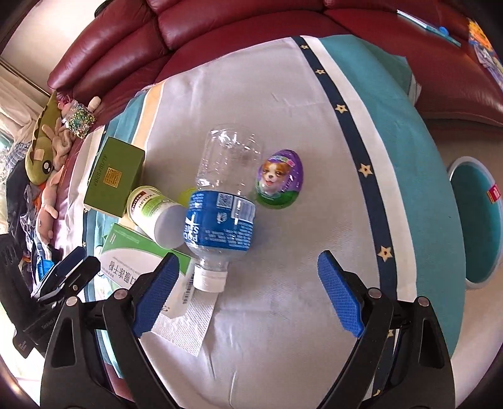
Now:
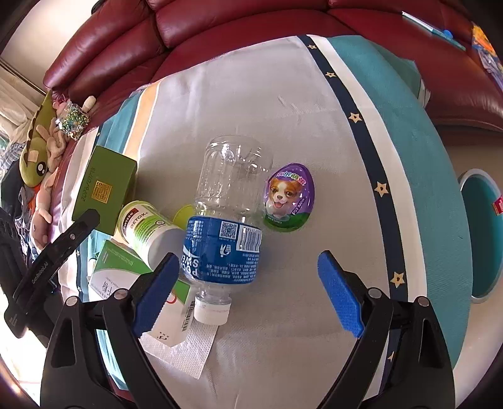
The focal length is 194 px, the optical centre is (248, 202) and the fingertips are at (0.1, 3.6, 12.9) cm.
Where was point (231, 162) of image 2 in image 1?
[228, 145]
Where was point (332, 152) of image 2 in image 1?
[319, 139]
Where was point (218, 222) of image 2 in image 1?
[216, 194]
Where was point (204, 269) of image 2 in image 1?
[203, 234]
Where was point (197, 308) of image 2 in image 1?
[197, 276]
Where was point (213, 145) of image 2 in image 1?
[213, 133]
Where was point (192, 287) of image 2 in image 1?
[192, 259]
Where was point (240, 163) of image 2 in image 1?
[236, 146]
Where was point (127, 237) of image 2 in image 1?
[135, 216]
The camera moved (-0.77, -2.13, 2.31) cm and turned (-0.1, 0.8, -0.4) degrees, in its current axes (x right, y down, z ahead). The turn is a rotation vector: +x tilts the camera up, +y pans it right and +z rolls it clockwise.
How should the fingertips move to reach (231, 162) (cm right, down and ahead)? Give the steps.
In image 1: (228, 145)
Lens distortion: too large to triangulate
Depth by eye ≈ 15.0 cm
Right of the camera = (x − centre x) × depth / focal length = (231 − 248) × 15.0 / 194 = -1.3 cm
Down from the camera = (y − centre y) × depth / focal length = (162 − 202) × 15.0 / 194 = -3.1 cm
Offset = (right, down, depth) − fingertips = (-1.3, -3.1, 15.0) − (0.1, 3.6, 12.9) = (-1.4, -6.7, 2.1) cm
Would closing now pinch that exact spot? no
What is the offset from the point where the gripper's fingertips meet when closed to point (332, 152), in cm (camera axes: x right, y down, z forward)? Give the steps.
In image 1: (319, 139)
Lens distortion: small
With the camera's turn undone = (319, 139) rotated by (0.1, -0.8, 0.4) degrees = (316, 139)
Parallax in x = 316 − 332 = -16 px
Pixels from centre = 316 − 248 = 68 px
Depth = (focal length × move right − pixels from centre × move ahead) / parallax = (194 × (-0.77) − 68 × 2.31) / (-16) = (-149.38 − 157.08) / (-16) = -306.46 / (-16) = 19.2 cm
Right of the camera ≈ 9.1 cm
Down from the camera ≈ -5.5 cm
Offset = (right, down, depth) − fingertips = (9.1, -5.5, 19.2) − (0.1, 3.6, 12.9) = (9.0, -9.1, 6.3) cm
Would closing now pinch that exact spot? no
